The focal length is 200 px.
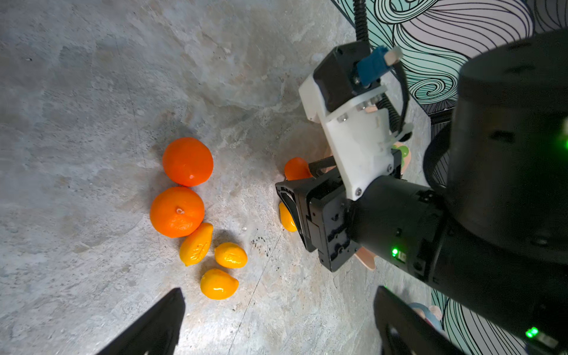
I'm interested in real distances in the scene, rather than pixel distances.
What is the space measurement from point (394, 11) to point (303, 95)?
451 millimetres

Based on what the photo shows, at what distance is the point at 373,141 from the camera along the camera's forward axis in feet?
0.453

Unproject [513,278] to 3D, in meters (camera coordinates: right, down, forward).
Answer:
(0.103, 0.039, 0.087)

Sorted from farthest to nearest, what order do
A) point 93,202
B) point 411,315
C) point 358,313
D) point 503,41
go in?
point 503,41
point 358,313
point 93,202
point 411,315

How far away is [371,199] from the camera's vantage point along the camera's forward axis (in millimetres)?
142

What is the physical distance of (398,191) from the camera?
13.5 cm

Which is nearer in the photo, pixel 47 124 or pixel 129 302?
pixel 47 124

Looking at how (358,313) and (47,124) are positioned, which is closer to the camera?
(47,124)

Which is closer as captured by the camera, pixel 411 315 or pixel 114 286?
pixel 411 315

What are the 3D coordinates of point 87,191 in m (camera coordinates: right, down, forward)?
(-0.152, 0.007, 0.157)

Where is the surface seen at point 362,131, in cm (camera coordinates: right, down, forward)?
(5.8, -3.3, 13.9)

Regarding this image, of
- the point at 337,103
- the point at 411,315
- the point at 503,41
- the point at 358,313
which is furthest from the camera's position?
the point at 503,41

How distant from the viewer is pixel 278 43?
28.7cm

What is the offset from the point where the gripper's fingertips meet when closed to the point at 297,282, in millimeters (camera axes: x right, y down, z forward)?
(25, 81, 188)

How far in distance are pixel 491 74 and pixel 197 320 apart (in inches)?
10.31

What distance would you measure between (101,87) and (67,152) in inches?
2.21

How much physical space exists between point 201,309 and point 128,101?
198mm

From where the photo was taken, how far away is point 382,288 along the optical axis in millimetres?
91

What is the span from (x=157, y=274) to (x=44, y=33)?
196 millimetres

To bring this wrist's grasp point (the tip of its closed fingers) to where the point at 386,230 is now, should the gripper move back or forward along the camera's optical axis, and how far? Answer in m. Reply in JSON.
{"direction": "forward", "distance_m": 0.037}

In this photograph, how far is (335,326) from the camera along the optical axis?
0.328 metres

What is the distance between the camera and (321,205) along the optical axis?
0.451 ft

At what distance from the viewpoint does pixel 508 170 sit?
0.068 meters

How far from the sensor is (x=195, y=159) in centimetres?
17.9

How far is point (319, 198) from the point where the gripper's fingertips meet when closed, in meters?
0.078

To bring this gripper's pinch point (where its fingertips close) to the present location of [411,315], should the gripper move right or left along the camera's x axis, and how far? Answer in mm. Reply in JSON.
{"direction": "right", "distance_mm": 49}

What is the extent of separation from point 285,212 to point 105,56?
224 millimetres
